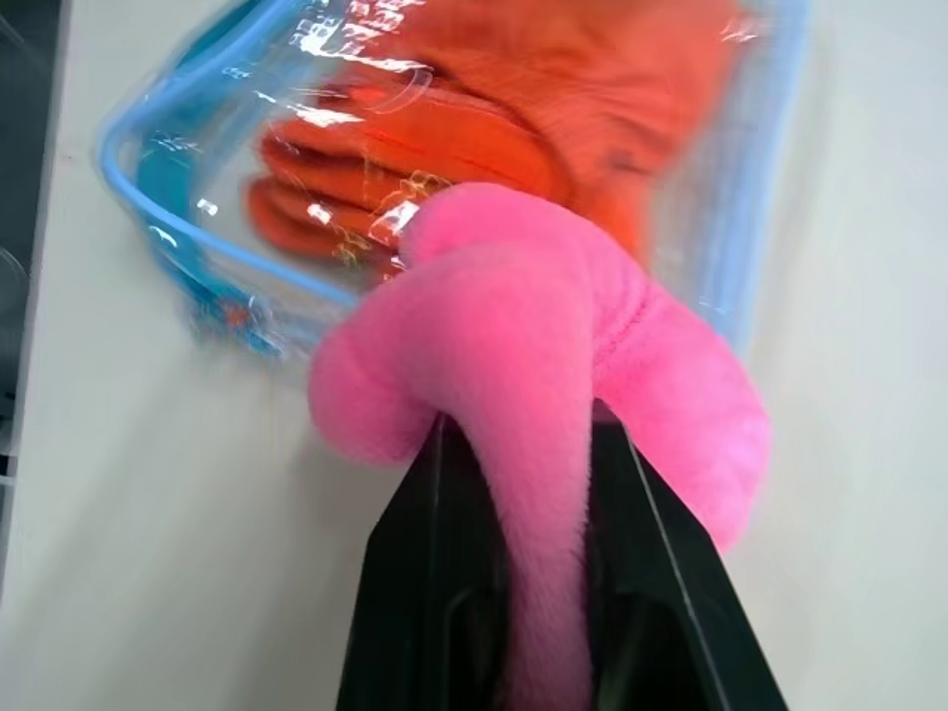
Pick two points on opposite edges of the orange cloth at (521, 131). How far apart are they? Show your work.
True size ≈ 14.0 cm
Endpoints: (272, 130), (695, 132)
Size in pixels = √((695 − 272)² + (132 − 130)²) = 423 px
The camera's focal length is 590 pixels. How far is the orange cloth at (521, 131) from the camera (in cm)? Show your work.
Depth = focal length × true size ÷ size in pixels = 590 × 14.0 ÷ 423 = 19.5 cm
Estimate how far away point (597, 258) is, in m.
0.10
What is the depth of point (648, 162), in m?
0.19
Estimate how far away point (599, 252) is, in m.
0.10
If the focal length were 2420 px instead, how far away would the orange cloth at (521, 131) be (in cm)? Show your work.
Depth = focal length × true size ÷ size in pixels = 2420 × 14.0 ÷ 423 = 80.1 cm
